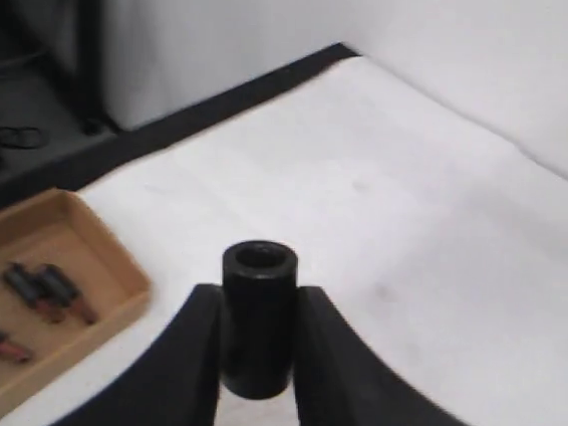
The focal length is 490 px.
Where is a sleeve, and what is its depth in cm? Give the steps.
Location: (260, 316)
Opposite edges: (260, 240), (260, 399)
Apparent size = 399 - 240 = 159 px
Actual size ~ 3.6 cm
Depth = focal length * actual size / apparent size = 490 * 3.6 / 159 = 11.1 cm
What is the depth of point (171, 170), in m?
0.632
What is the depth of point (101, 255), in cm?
49.2
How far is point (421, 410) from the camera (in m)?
0.068
